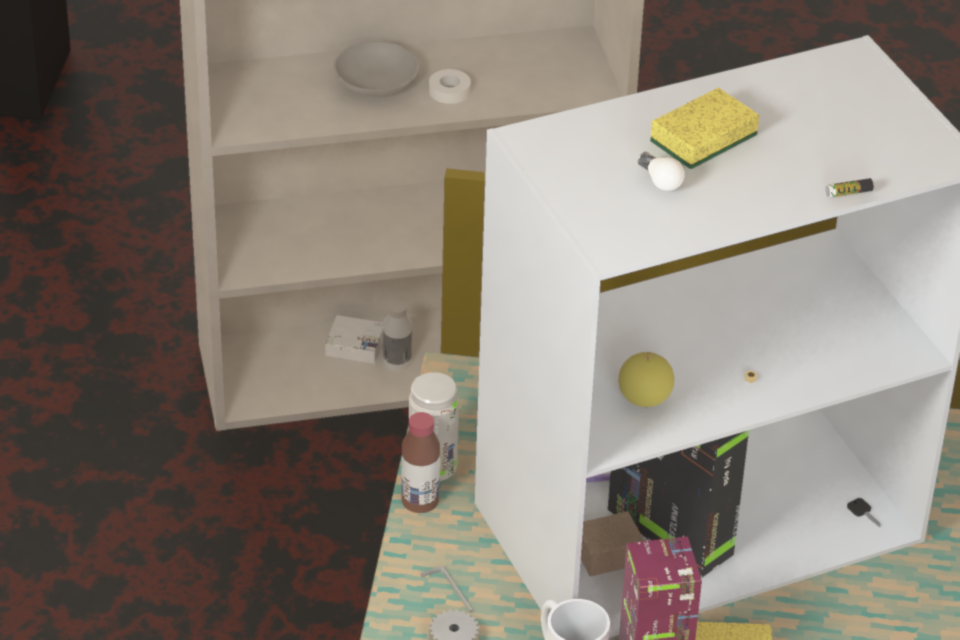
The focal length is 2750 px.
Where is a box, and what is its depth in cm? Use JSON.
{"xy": [607, 542], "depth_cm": 327.2}
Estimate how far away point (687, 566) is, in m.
3.032
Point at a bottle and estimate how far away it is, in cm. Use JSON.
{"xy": [420, 465], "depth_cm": 331.3}
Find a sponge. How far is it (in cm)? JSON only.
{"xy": [704, 128], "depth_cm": 297.1}
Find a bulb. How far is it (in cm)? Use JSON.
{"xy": [662, 171], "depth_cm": 291.0}
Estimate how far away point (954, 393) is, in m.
3.828
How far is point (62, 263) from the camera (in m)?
4.842
